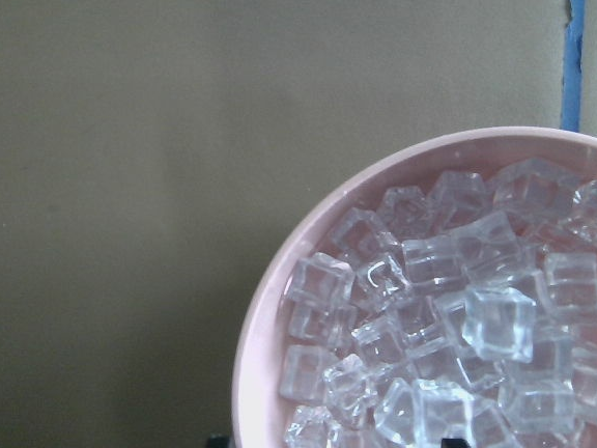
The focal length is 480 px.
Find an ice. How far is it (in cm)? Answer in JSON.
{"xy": [499, 323], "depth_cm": 18.9}
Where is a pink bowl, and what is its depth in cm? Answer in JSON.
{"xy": [485, 149], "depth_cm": 19.1}
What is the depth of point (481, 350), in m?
0.190
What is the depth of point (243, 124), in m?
0.274
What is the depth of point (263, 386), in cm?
21.1
